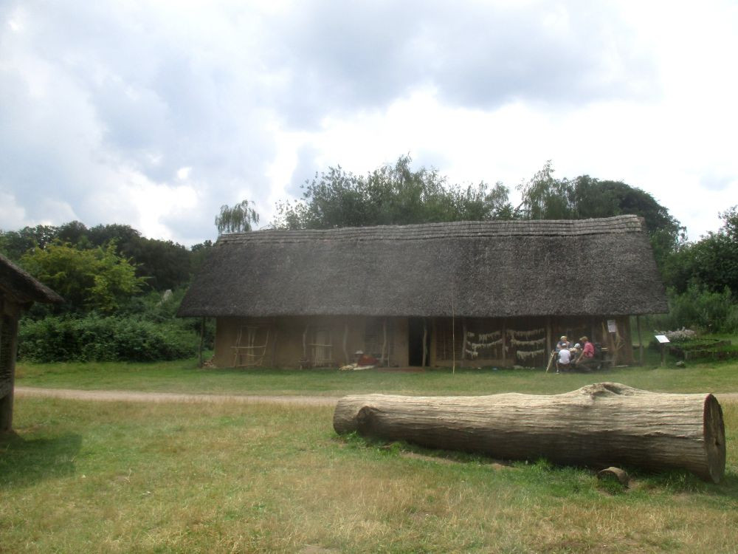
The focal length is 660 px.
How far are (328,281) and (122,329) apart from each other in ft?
28.8

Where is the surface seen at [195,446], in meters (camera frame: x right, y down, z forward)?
(-2.25, 2.19, 8.58)

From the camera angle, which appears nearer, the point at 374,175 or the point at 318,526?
the point at 318,526

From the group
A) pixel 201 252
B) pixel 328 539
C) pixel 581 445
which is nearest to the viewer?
pixel 328 539

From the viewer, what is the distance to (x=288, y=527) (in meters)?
5.40

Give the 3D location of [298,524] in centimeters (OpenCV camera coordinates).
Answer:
(-58, 203, 545)

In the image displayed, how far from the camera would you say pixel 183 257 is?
178ft

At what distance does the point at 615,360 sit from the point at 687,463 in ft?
49.7

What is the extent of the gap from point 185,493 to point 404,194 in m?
34.7

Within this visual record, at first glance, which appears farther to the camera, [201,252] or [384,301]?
[201,252]

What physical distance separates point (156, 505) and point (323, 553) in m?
1.90

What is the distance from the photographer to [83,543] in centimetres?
514

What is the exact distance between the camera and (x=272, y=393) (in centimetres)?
1545

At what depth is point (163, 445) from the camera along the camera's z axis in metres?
8.66

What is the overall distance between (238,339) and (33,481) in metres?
16.6

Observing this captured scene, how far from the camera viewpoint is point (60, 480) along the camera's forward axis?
7027 millimetres

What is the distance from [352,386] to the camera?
16.9 meters

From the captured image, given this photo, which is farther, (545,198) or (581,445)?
(545,198)

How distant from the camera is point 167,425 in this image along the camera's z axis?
10273mm

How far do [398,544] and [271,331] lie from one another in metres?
18.9

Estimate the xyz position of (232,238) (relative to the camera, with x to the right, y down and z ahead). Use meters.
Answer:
(-5.51, -1.54, 26.84)

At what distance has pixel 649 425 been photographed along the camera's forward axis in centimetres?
686

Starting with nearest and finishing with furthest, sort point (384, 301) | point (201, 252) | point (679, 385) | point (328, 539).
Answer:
1. point (328, 539)
2. point (679, 385)
3. point (384, 301)
4. point (201, 252)
